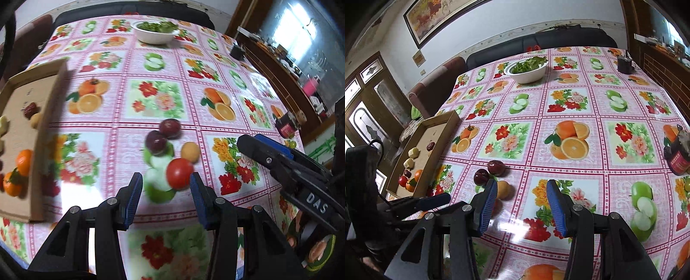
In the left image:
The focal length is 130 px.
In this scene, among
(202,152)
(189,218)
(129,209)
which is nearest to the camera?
(129,209)

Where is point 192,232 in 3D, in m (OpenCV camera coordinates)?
(0.032, 0.107, 0.128)

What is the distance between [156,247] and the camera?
112mm

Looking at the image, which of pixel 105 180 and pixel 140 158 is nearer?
pixel 105 180

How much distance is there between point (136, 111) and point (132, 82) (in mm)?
71

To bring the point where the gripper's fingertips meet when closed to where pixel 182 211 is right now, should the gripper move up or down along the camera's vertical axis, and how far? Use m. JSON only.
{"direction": "down", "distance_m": 0.048}

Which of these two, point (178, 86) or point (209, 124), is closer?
point (209, 124)

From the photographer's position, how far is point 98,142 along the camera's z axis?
15.9 centimetres

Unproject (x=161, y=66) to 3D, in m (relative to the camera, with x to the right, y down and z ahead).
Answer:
(-0.011, -0.169, 0.267)

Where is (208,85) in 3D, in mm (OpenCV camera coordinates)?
(94, -126, 269)

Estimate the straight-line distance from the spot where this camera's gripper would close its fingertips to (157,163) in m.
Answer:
0.036

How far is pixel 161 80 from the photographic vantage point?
242mm

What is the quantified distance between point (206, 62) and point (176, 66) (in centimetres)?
11.1

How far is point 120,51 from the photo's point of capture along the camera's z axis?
10.69 inches

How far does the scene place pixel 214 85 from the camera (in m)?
0.276

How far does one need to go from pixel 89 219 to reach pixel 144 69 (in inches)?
10.91

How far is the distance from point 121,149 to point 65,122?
106 mm

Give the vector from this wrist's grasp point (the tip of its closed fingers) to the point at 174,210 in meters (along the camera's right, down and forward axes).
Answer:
(0.010, 0.046, 0.008)

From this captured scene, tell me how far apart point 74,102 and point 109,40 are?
0.279 metres

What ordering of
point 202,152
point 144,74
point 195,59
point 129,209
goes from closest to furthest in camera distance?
point 129,209 → point 202,152 → point 144,74 → point 195,59

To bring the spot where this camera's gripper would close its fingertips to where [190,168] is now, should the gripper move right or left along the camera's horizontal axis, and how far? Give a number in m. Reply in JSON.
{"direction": "right", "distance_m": 0.027}

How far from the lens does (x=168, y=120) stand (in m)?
0.169

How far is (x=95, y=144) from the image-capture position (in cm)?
15.8

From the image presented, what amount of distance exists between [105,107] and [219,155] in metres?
0.189

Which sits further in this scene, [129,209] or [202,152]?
[202,152]

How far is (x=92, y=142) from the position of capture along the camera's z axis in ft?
0.518

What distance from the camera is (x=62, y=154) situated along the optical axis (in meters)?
0.139
